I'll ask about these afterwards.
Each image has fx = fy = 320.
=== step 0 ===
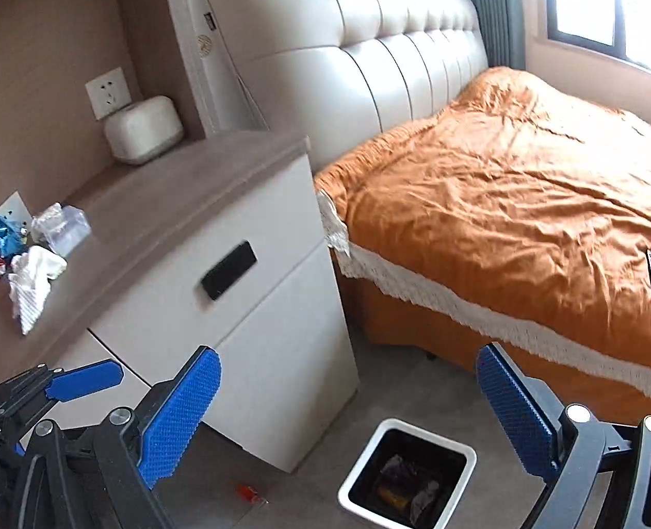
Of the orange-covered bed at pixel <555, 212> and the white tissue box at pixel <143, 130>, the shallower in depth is the white tissue box.
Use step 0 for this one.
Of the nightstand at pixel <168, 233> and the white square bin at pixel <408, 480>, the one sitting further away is the white square bin.
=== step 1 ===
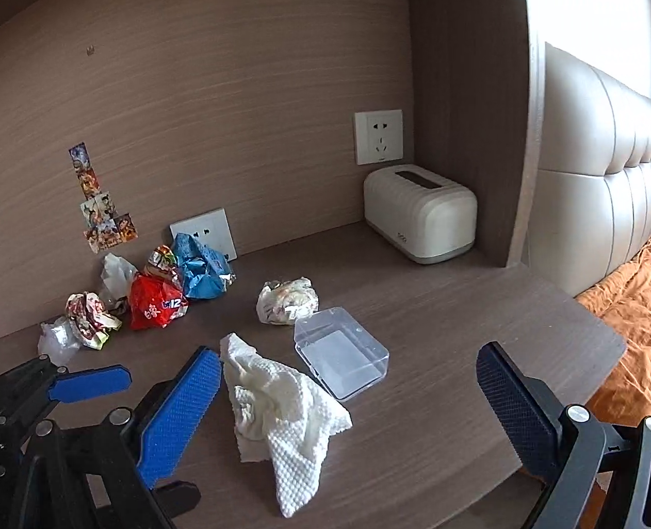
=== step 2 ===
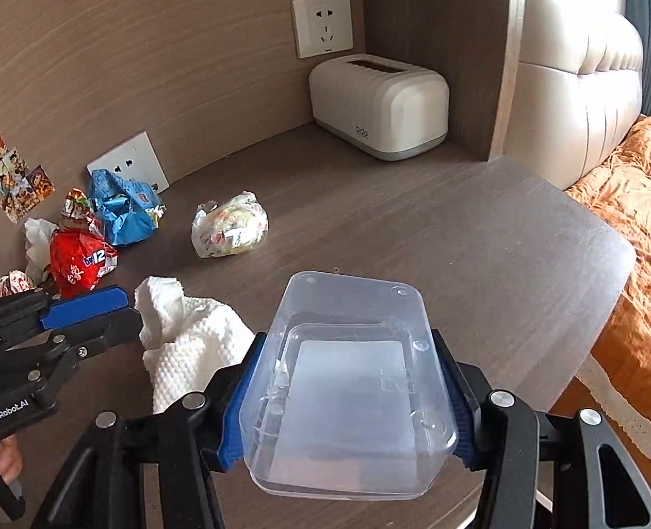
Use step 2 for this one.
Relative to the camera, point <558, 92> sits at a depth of 39.6 cm.
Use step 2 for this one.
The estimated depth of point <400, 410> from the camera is 7.8 cm.
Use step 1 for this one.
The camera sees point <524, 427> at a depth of 6.7 cm.
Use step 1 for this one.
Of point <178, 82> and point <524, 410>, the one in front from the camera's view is point <524, 410>.
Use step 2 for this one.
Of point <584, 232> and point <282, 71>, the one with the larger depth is point <282, 71>.
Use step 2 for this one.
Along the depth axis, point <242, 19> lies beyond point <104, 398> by 9.3 cm.
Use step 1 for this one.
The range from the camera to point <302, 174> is 46.2 cm.
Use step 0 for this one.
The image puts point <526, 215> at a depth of 58.9 cm.
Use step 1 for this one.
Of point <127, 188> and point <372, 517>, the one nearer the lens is point <372, 517>.
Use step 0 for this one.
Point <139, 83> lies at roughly 49.4 cm from the camera.
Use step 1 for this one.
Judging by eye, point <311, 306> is 33.5 cm from the camera.
